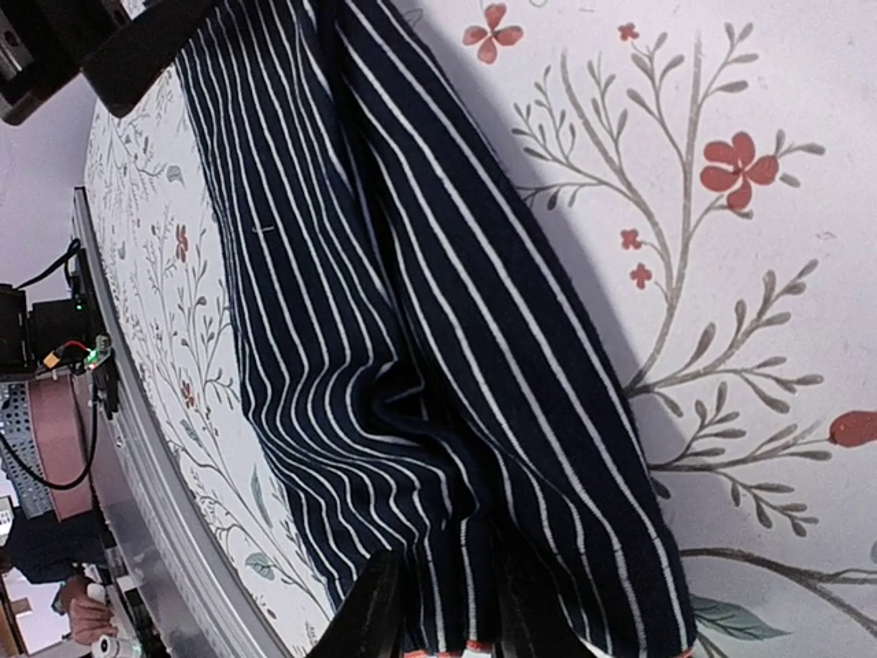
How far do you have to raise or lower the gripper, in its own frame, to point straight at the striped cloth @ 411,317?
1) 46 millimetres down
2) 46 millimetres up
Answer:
2
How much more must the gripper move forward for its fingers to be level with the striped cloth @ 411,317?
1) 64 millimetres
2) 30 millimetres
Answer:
2
